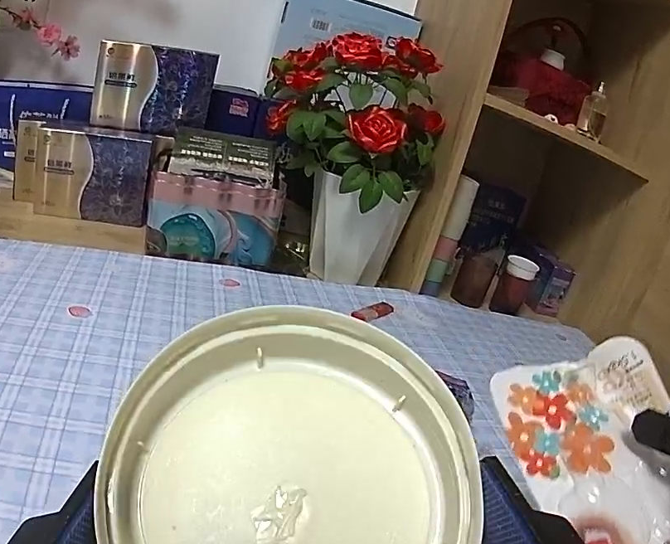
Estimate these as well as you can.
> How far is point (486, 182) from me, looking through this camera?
1.10 meters
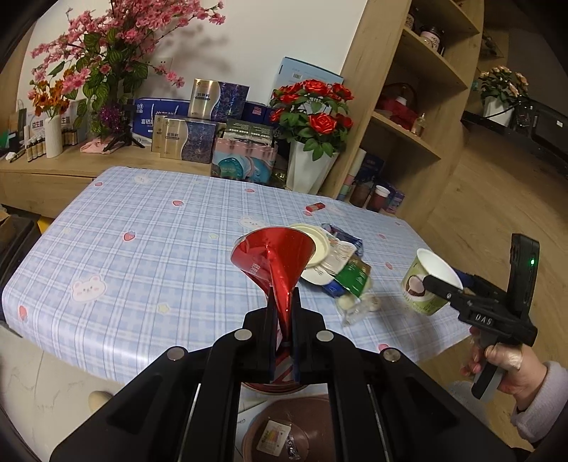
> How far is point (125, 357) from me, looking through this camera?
0.19 meters
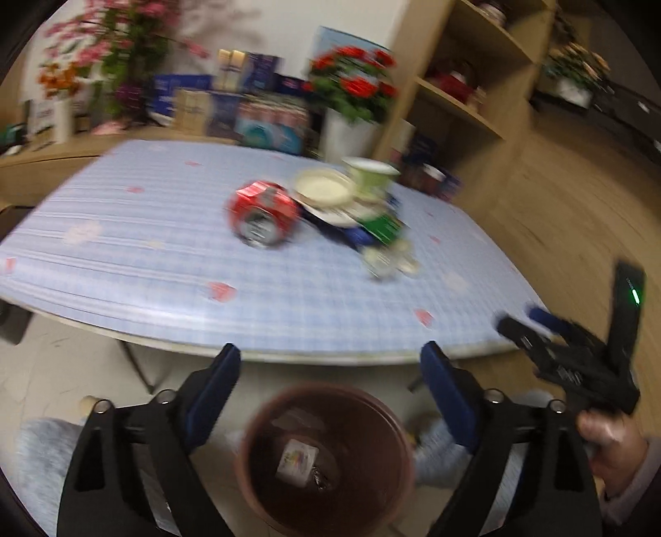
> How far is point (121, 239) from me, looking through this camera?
0.25 meters
